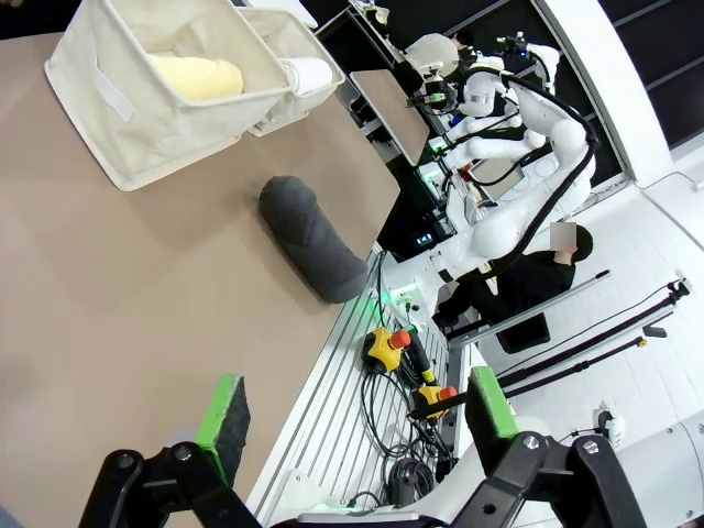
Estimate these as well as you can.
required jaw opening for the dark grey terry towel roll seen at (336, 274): 8 cm.
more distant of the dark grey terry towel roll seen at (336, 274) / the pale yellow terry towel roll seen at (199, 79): The dark grey terry towel roll.
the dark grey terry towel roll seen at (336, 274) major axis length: 21 cm.
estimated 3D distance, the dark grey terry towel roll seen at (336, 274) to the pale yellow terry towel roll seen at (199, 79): 33 cm.
